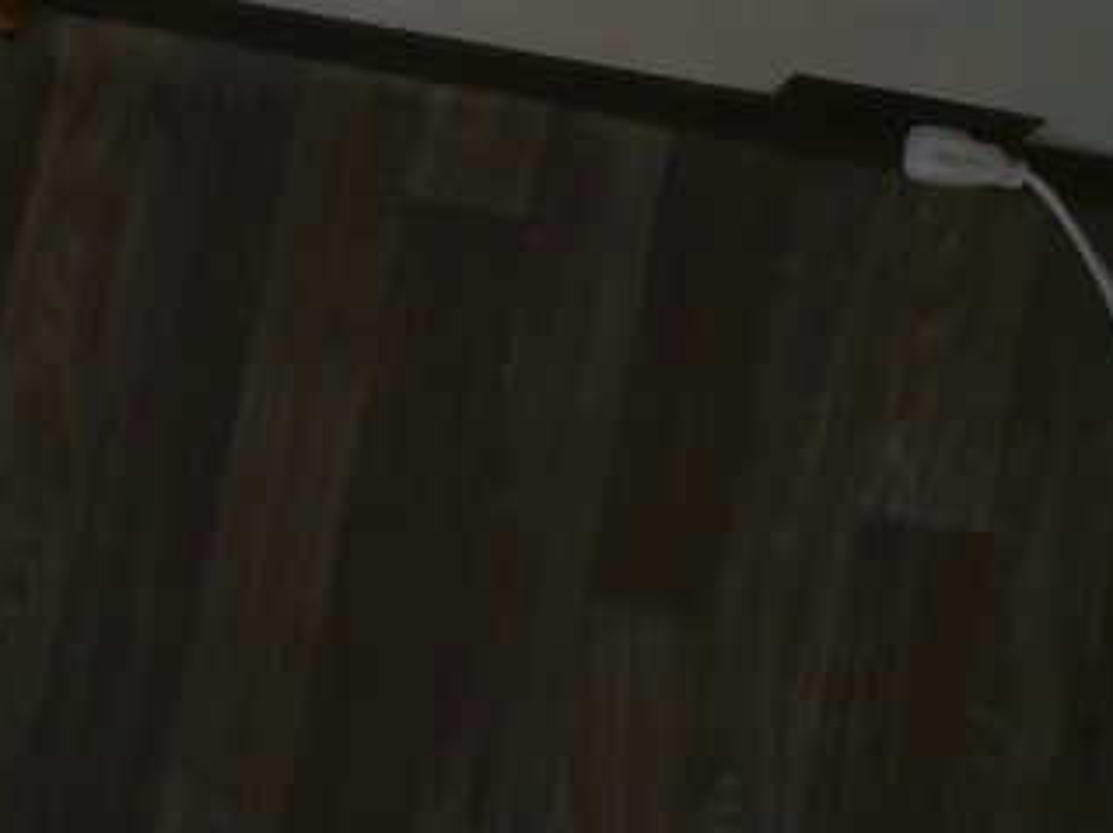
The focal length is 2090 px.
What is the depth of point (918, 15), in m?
0.80
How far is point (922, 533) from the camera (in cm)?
109.4
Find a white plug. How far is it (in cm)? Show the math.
Location: (967, 155)
Edges: (903, 152), (1028, 167)
Span in the image = √((1028 − 903)² + (167 − 152)²) = 126 px
Real span ≈ 6.3 cm
Distance from the camera = focal length × real span / span in the image = 2090 × 6.3 / 126 = 104.5 cm
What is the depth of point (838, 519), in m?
1.09
